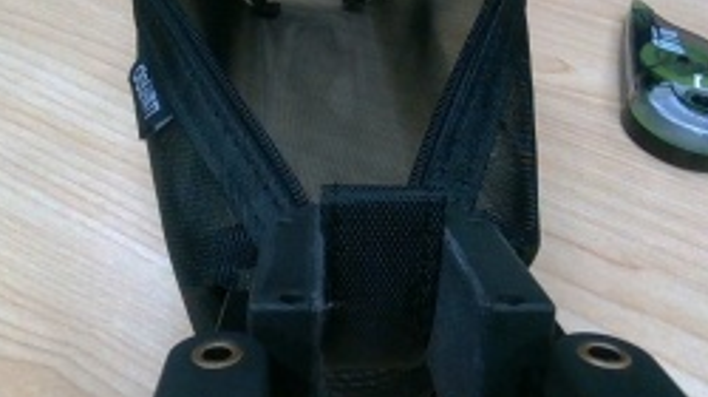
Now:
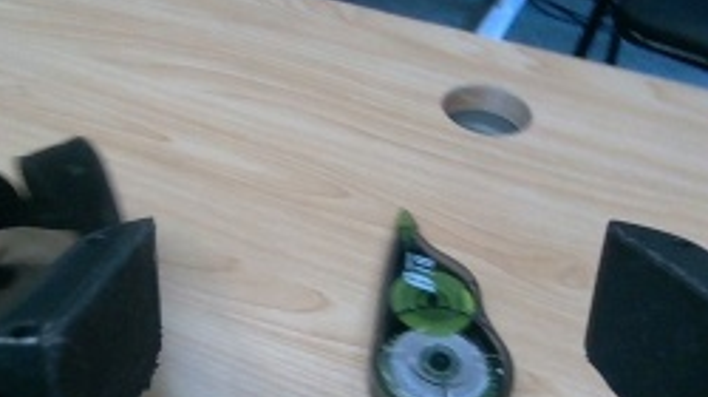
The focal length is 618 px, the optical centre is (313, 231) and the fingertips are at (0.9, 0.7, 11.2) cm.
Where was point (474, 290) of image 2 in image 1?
out of view
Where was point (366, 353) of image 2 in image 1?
[615, 104]
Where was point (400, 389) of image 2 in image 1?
[671, 115]
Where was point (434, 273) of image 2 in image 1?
[680, 41]
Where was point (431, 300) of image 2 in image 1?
[682, 59]
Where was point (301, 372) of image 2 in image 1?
[557, 113]
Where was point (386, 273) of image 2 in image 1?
[628, 44]
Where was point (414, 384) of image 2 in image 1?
[686, 110]
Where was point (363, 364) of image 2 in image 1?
[614, 111]
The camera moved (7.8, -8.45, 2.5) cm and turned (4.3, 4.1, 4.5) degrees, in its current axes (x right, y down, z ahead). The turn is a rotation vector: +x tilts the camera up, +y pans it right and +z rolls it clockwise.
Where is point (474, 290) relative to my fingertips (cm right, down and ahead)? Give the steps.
Same point in image 1: out of view, so can't triangulate
Depth by eye ≈ 23.2 cm
Right of the camera = (x - centre x) * depth / focal length = (474 - 313) * 23.2 / 618 = 6.0 cm
Down from the camera = (y - centre y) * depth / focal length = (290 - 231) * 23.2 / 618 = 2.2 cm
From the fingertips = (right, down, depth) - fingertips = (6.0, 2.2, 23.2) - (0.9, 0.7, 11.2) = (5.1, 1.5, 12.0) cm
Would closing now pinch that exact spot? no
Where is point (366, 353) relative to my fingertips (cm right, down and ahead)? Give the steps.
Same point in image 1: (615, 104)
Lens distortion: small
With the camera's turn undone = (615, 104) rotated by (-4.3, -4.1, -4.5) degrees = (550, 134)
Shift in y = 134 - 353 = -219 px
Pixels from centre = 134 - 231 = -97 px
Depth = (focal length * move down - pixels from centre * move ahead) / shift = (618 * (-8.45) - (-97) * 2.5) / (-219) = (-5222.1 - (-242.5)) / (-219) = -4979.6 / (-219) = 22.7 cm
Right of the camera = (x - centre x) * depth / focal length = (366 - 313) * 22.7 / 618 = 1.9 cm
Down from the camera = (y - centre y) * depth / focal length = (353 - 231) * 22.7 / 618 = 4.5 cm
From the fingertips = (right, down, depth) - fingertips = (1.9, 4.5, 22.7) - (0.9, 0.7, 11.2) = (1.0, 3.8, 11.5) cm
Would closing now pinch that exact spot? no
